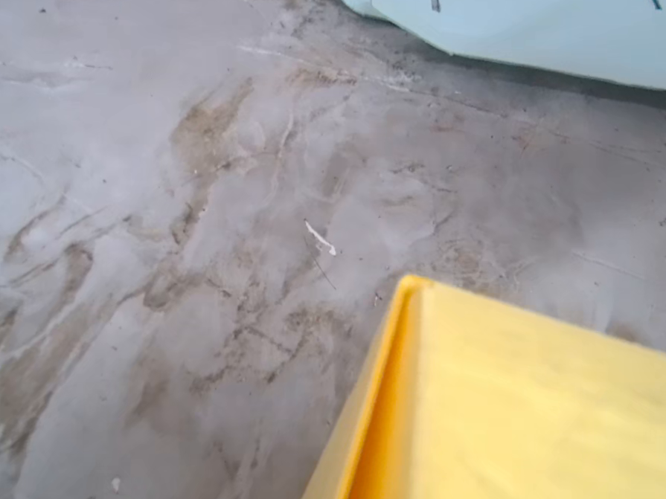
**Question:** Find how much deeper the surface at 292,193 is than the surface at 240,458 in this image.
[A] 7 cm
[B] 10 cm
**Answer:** A

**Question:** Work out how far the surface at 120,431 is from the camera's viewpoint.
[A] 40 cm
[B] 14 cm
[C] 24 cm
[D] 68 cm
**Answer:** B

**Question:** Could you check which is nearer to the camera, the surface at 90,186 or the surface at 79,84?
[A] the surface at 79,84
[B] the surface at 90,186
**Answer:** B

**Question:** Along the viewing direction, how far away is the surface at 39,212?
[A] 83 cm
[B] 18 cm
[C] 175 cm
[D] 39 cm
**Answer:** B

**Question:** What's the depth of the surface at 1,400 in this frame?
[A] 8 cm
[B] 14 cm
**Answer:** B

